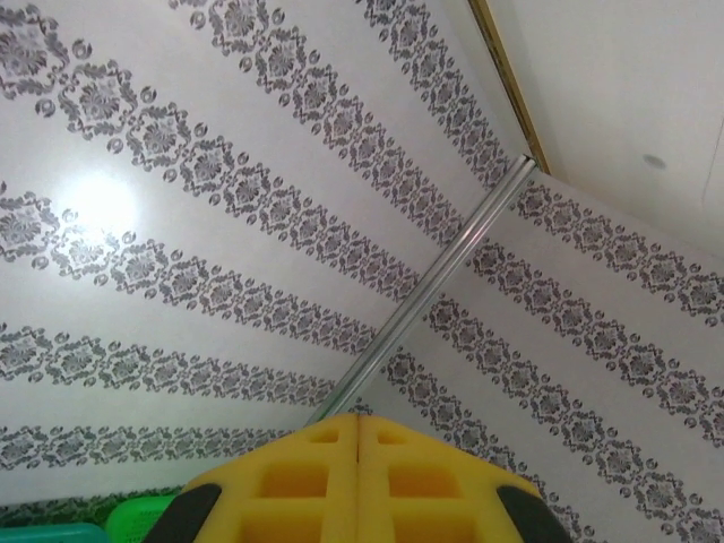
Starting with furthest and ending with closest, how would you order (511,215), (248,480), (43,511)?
1. (511,215)
2. (43,511)
3. (248,480)

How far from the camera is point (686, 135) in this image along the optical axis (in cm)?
211.9

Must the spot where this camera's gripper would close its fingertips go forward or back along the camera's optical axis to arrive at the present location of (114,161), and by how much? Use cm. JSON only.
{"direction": "forward", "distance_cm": 31.6}

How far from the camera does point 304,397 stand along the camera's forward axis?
2.800ft

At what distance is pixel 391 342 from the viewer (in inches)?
34.53

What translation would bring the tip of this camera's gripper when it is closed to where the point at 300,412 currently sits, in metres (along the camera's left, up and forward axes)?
(0.107, -0.235, 0.781)

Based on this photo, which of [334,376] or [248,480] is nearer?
[248,480]

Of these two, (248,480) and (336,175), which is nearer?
(248,480)

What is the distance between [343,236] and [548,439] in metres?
0.458

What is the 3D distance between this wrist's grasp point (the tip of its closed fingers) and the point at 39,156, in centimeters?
40.7

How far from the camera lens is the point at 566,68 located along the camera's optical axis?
2.287 meters

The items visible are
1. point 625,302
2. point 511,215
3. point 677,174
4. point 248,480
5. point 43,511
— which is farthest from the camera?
point 677,174

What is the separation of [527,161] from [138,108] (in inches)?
26.38

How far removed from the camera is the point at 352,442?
0.256ft

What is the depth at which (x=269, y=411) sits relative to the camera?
80.9cm

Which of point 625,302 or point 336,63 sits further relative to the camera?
point 625,302

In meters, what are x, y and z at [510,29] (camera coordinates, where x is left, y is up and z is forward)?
(-0.822, 1.291, 2.319)

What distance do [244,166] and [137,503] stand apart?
556 millimetres

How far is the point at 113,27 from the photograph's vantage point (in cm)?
35.4

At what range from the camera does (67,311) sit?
0.462 m

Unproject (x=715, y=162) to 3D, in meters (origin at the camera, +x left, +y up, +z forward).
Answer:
(-1.761, 0.551, 2.146)

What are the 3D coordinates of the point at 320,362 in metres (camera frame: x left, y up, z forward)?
(0.062, -0.161, 0.821)

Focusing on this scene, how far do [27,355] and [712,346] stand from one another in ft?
2.843

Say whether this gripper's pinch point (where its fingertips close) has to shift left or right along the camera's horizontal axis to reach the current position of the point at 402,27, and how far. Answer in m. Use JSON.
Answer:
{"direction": "right", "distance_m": 0.056}

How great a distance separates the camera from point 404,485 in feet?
0.241

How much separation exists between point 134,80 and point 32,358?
30.8cm

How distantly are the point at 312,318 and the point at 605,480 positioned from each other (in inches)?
19.87
